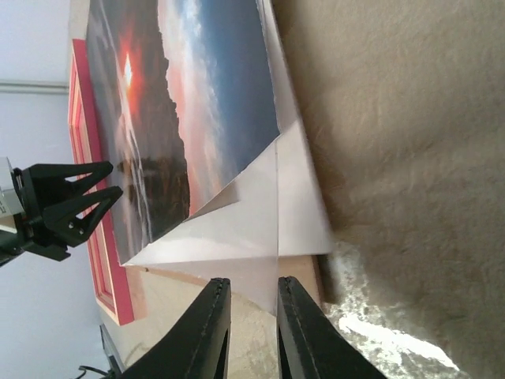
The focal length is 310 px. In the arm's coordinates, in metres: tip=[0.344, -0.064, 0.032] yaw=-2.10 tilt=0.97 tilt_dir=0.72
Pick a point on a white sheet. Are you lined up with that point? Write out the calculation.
White sheet: pixel (304, 213)
Going straight down, the gripper lands at: (308, 275)
Error right in the picture ≈ -0.002 m
Error up in the picture ≈ 0.022 m
Picture right, in the arm's axes = (cos(yaw), sin(yaw)) = (cos(-2.10), sin(-2.10)) = (-0.505, -0.863)
Picture up, in the arm's axes = (-sin(yaw), cos(yaw)) = (0.863, -0.505)
Move = error right × picture right + error up × picture up = -0.002 × (-0.505, -0.863) + 0.022 × (0.863, -0.505) = (0.020, -0.009) m
New position = tip + move = (0.344, -0.064) + (0.020, -0.009) = (0.364, -0.073) m
Distance to move = √(0.020² + (-0.009)²) = 0.022 m
Lined up (within 0.02 m)? 0.022 ≥ 0.02, so no
